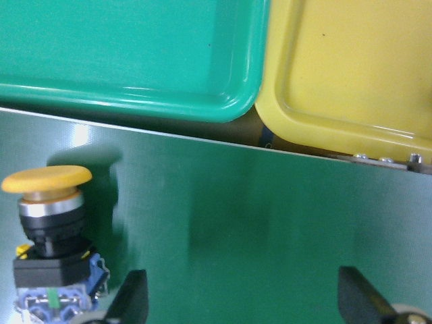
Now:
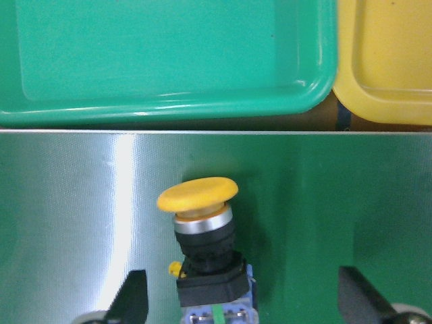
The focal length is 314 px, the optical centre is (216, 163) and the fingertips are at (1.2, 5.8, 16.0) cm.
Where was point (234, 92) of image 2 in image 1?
[165, 93]
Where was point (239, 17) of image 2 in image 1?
[181, 20]
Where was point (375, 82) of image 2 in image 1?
[298, 105]
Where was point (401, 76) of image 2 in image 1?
[323, 104]
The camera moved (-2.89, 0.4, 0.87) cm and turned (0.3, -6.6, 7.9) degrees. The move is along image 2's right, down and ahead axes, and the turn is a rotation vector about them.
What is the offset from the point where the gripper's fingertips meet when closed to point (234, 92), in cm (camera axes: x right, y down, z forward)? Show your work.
Match in image 1: (165, 93)
Lens distortion: small
With the camera's turn undone = (165, 93) rotated by (-0.3, 6.6, -7.9) degrees = (193, 101)
Shift in x = 193 - 234 = -41 px
Pixels from centre = 193 - 216 = -23 px
Depth = (focal length * move right - pixels from centre * move ahead) / shift = (314 * (-2.89) - (-23) * 0.87) / (-41) = (-907.46 - (-20.01)) / (-41) = -887.45 / (-41) = 21.6 cm
Right of the camera = (x - centre x) * depth / focal length = (234 - 216) * 21.6 / 314 = 1.2 cm
Down from the camera = (y - centre y) * depth / focal length = (92 - 163) * 21.6 / 314 = -4.9 cm
From the fingertips = (right, down, depth) - fingertips = (1.2, -4.9, 21.6) - (1.2, 5.8, 16.0) = (0.0, -10.7, 5.6) cm
Would the fingertips close on that exact spot? no
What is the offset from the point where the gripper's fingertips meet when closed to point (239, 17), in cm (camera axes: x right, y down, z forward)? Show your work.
Match in image 1: (181, 20)
Lens distortion: small
With the camera's turn undone = (181, 20) rotated by (-0.3, 6.6, -7.9) degrees = (198, 27)
Shift in x = 198 - 239 = -41 px
Pixels from centre = 198 - 216 = -18 px
Depth = (focal length * move right - pixels from centre * move ahead) / shift = (314 * (-2.89) - (-18) * 0.87) / (-41) = (-907.46 - (-15.66)) / (-41) = -891.8 / (-41) = 21.8 cm
Right of the camera = (x - centre x) * depth / focal length = (239 - 216) * 21.8 / 314 = 1.6 cm
Down from the camera = (y - centre y) * depth / focal length = (17 - 163) * 21.8 / 314 = -10.1 cm
From the fingertips = (right, down, depth) - fingertips = (1.6, -10.1, 21.8) - (1.2, 5.8, 16.0) = (0.4, -15.9, 5.8) cm
Would the fingertips close on that exact spot? no
